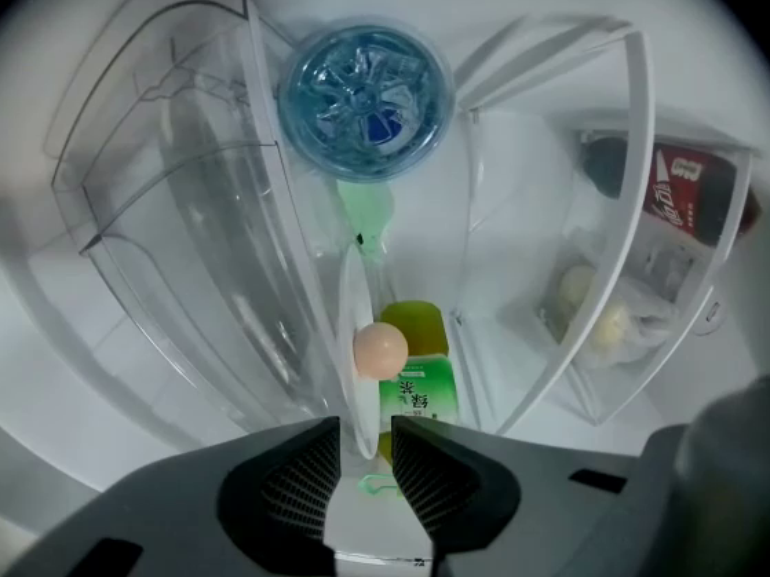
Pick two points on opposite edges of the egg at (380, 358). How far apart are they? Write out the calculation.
Physical size ≈ 4.1 cm
Edges: (380, 322), (380, 380)
Apparent size = 380 − 322 = 58 px
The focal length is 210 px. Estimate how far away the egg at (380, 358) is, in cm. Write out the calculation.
Distance from the camera = focal length × physical size ÷ apparent size = 210 × 4.1 ÷ 58 = 14.8 cm
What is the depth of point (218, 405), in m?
0.175
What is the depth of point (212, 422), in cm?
17.6
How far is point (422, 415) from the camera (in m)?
0.200
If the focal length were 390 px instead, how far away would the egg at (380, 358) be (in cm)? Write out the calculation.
Distance from the camera = focal length × physical size ÷ apparent size = 390 × 4.1 ÷ 58 = 27.6 cm
